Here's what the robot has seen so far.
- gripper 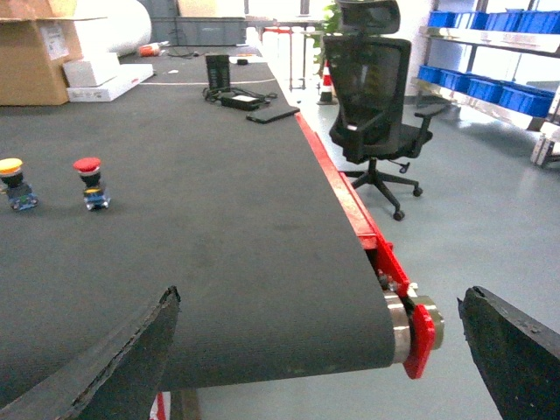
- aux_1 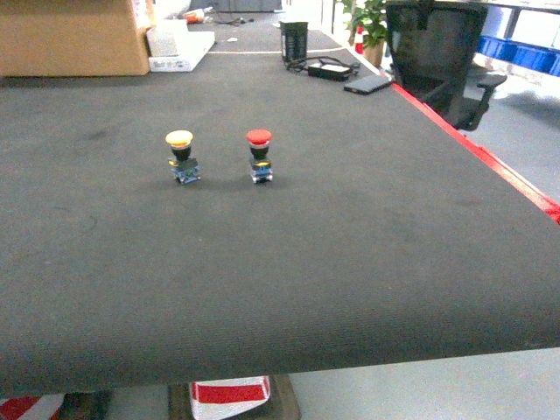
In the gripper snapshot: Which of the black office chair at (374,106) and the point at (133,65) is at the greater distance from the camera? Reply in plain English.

Of the black office chair at (374,106) and the point at (133,65), the more remote from the camera is the black office chair at (374,106).

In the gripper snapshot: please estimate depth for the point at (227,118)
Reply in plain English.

The distance between the camera and the point at (227,118) comes out to 41.5 inches.

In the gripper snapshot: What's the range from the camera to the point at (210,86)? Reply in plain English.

Along the camera's viewing axis, the point at (210,86) is 52.8 inches out.

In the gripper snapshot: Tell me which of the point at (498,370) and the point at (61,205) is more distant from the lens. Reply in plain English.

Seen from the camera, of the point at (498,370) and the point at (61,205) the further one is the point at (61,205).

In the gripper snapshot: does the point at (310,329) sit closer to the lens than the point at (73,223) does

Yes

